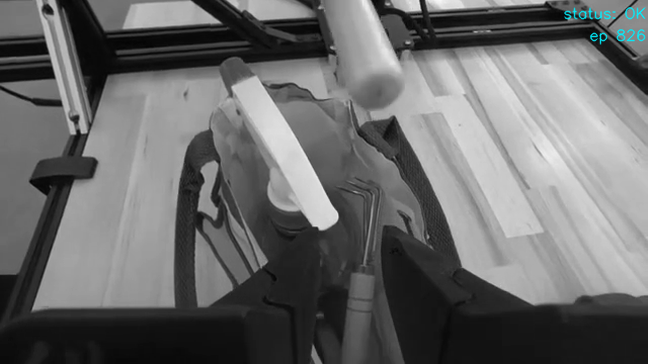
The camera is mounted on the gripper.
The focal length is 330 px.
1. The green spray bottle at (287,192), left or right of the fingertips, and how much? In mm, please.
left 27 millimeters
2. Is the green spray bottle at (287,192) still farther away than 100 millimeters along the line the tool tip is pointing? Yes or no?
no
